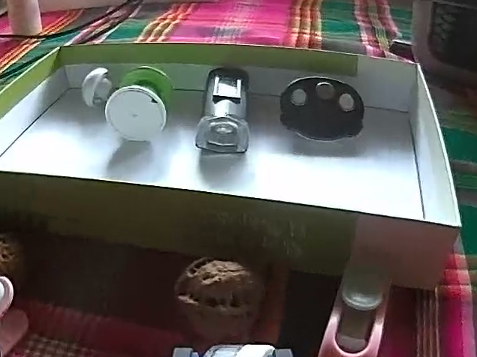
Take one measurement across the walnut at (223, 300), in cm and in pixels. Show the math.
True span ≈ 3.0 cm
Edges: (177, 306), (265, 295)
Span in pixels = √((265 − 177)² + (306 − 295)²) = 89 px
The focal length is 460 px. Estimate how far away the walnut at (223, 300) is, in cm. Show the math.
Distance from the camera = focal length × true span / span in pixels = 460 × 3.0 / 89 = 15.5 cm
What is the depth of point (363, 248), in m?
0.163
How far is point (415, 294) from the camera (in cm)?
17.2
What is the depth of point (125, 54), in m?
0.284
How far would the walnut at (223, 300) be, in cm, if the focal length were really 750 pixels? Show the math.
Distance from the camera = focal length × true span / span in pixels = 750 × 3.0 / 89 = 25.3 cm
